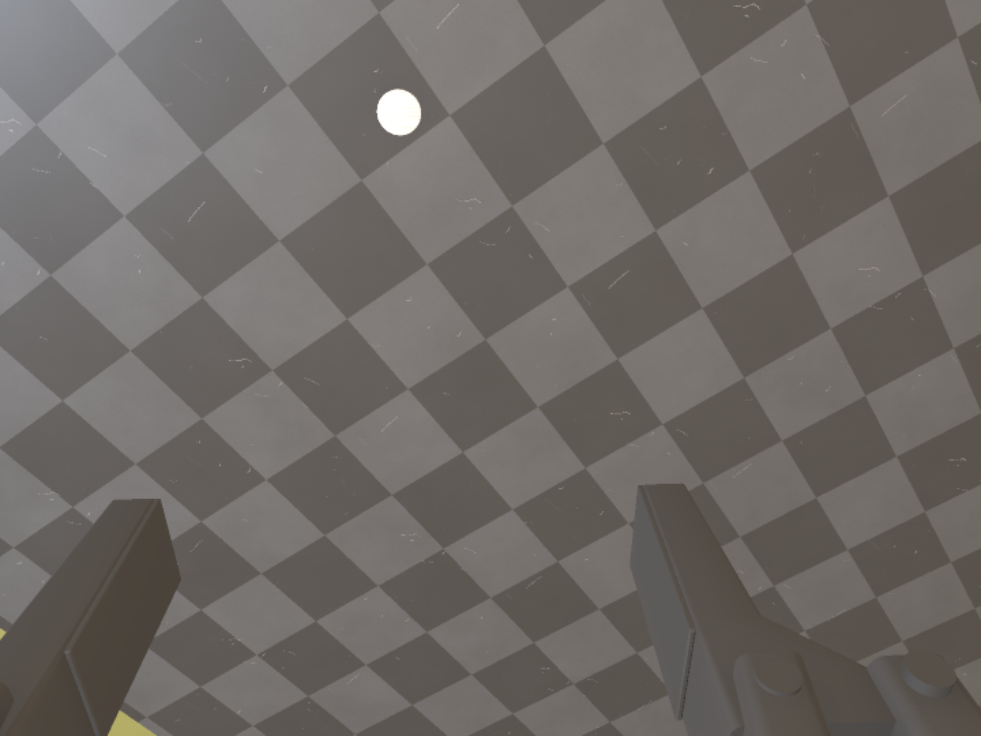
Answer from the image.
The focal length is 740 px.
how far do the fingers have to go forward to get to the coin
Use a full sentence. Depth-wise, along the approach, the coin lies in front of the fingers by 10.7 inches.
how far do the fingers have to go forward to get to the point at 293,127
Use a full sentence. Depth-wise, along the approach, the point at 293,127 lies in front of the fingers by 10.8 inches.
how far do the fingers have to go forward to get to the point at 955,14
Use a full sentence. Depth-wise, along the approach, the point at 955,14 lies in front of the fingers by 10.8 inches.
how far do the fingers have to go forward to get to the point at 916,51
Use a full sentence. Depth-wise, along the approach, the point at 916,51 lies in front of the fingers by 10.8 inches.
